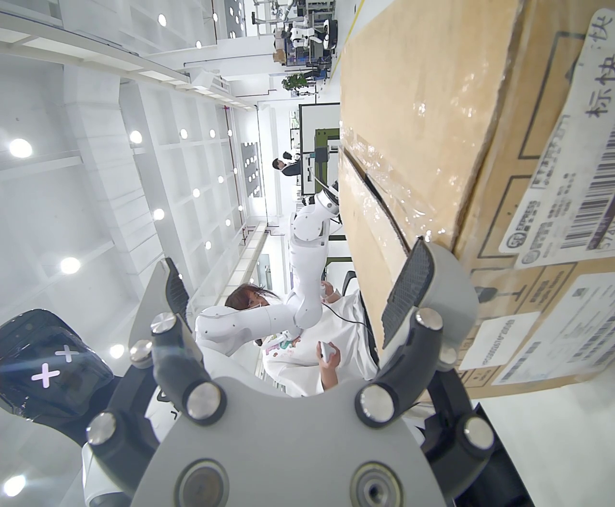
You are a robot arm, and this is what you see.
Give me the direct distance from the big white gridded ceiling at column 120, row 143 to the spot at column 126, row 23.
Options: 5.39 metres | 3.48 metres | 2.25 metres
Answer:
2.25 metres
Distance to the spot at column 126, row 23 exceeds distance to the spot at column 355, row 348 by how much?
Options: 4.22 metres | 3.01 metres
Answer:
3.01 metres
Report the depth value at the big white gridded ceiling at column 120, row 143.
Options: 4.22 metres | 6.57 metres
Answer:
4.22 metres
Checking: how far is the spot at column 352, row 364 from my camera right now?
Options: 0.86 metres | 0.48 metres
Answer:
0.86 metres
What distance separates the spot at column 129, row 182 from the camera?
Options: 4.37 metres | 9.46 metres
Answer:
4.37 metres
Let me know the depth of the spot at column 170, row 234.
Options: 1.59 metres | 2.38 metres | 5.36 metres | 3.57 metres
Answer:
5.36 metres
